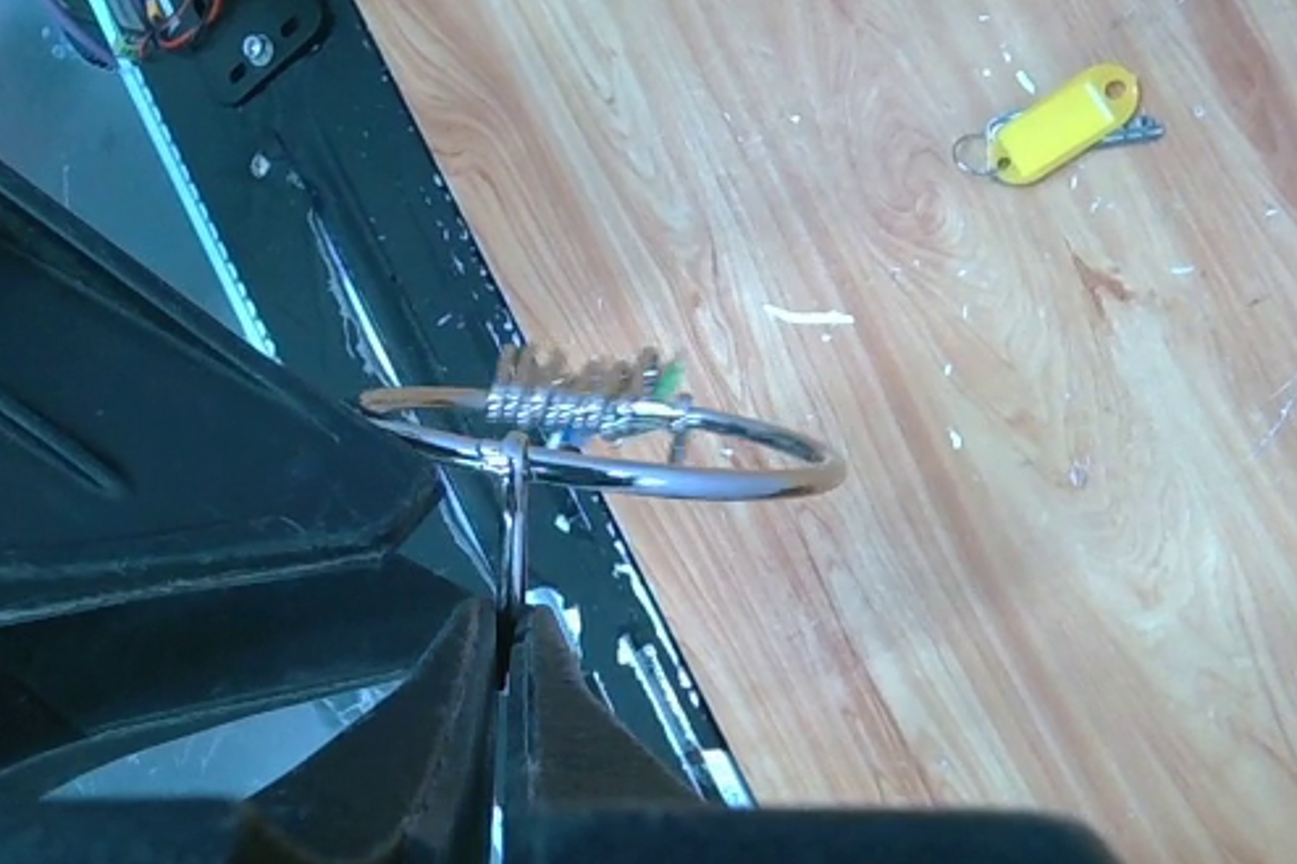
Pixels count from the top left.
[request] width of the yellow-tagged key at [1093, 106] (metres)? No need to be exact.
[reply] ~0.02 m
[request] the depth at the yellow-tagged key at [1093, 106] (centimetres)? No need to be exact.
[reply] ~34 cm
